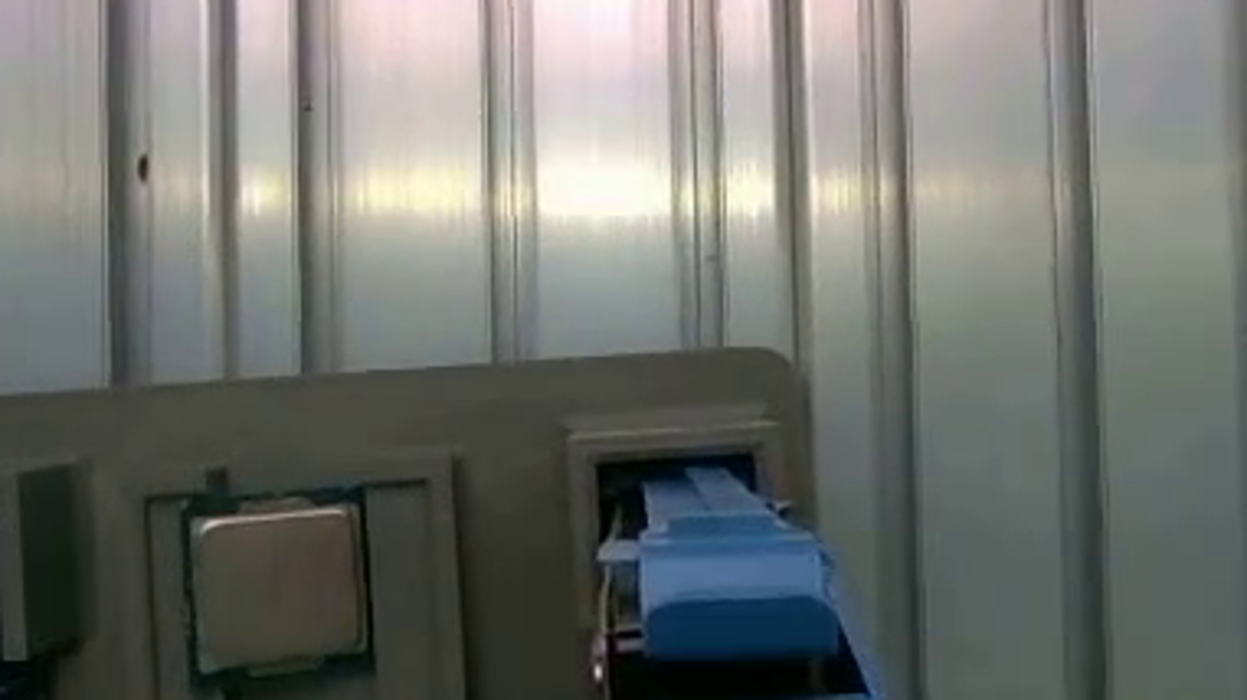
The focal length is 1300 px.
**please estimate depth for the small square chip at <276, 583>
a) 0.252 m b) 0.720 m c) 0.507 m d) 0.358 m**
a) 0.252 m

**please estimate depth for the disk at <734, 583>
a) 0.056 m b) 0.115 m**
b) 0.115 m

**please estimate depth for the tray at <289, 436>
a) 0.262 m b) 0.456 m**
a) 0.262 m

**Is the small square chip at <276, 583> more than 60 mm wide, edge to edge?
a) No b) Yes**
a) No

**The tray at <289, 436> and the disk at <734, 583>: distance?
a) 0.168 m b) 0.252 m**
a) 0.168 m

